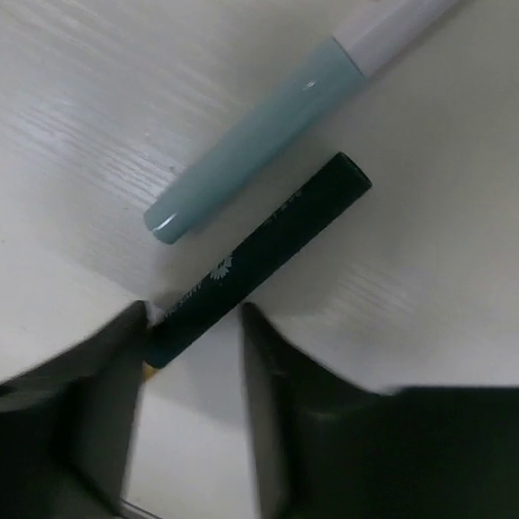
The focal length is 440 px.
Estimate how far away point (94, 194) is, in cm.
13.9
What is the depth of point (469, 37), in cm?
10.2
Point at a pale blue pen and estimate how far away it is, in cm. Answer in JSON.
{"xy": [395, 15], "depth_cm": 10.3}
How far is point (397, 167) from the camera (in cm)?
11.9
